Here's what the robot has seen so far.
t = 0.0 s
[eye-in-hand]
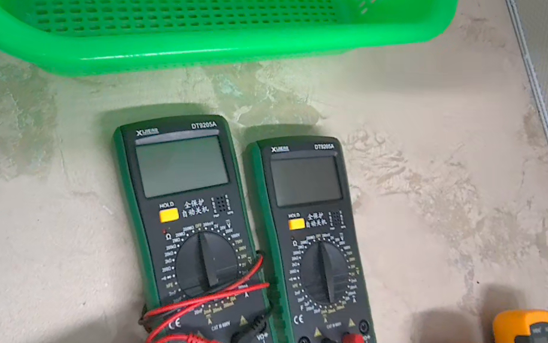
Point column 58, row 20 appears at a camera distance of 0.27 meters.
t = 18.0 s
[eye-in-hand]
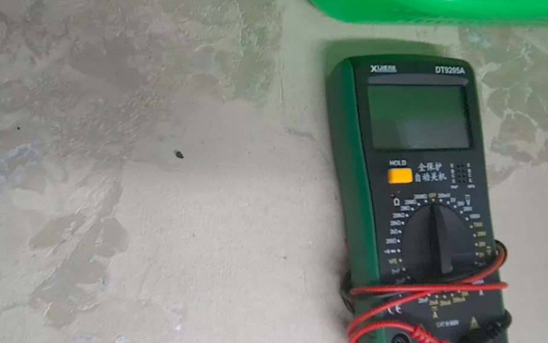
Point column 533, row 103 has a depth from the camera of 0.29 meters.
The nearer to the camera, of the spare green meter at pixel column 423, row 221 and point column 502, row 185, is the spare green meter at pixel column 423, row 221.
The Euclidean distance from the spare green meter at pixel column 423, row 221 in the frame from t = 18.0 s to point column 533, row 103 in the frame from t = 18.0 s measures 0.14 meters.
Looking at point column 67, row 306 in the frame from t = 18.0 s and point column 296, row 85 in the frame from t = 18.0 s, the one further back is point column 296, row 85 in the frame from t = 18.0 s.
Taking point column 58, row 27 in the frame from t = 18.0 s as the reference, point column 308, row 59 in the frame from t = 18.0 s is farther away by 0.04 meters.
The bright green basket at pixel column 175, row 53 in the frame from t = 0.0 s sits 0.22 meters from the camera.
